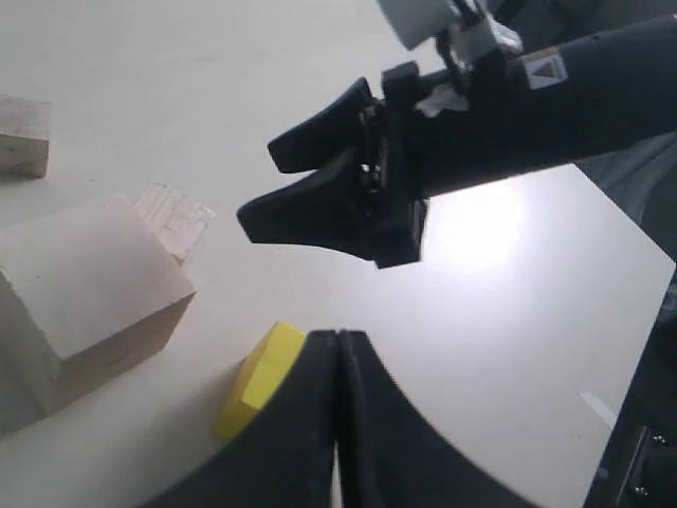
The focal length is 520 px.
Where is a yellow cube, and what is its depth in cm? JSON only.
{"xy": [267, 365], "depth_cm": 31.8}
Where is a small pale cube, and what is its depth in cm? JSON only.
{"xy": [95, 295], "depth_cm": 27.4}
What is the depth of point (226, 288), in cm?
40.6
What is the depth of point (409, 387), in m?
0.431
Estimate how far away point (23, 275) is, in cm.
26.3
